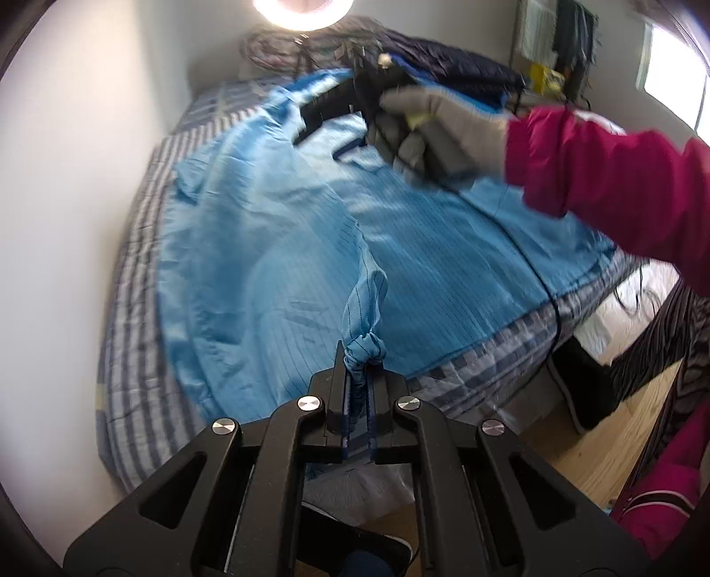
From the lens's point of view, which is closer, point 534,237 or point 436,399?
point 436,399

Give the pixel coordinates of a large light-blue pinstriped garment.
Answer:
(284, 231)

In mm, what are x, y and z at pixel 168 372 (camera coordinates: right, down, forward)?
(-171, 83, 195)

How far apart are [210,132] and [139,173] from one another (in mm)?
199

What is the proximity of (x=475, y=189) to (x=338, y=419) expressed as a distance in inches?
14.18

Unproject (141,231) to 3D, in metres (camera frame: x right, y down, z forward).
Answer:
(-0.317, -0.075, 0.304)

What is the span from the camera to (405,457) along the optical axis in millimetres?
62

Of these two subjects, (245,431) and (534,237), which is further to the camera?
(534,237)

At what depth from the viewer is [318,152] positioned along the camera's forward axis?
39.6 cm

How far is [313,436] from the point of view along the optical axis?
6.4 centimetres

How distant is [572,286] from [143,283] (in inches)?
19.93

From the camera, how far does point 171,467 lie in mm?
43

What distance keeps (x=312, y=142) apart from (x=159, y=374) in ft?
1.350

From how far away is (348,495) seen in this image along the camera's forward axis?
15.38 inches

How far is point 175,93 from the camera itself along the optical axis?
2.112 ft

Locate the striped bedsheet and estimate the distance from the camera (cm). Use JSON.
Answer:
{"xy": [133, 346], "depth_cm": 20.6}

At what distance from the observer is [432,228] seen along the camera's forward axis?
0.291 meters

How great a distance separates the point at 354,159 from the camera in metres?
0.374

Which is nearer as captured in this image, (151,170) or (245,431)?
(245,431)
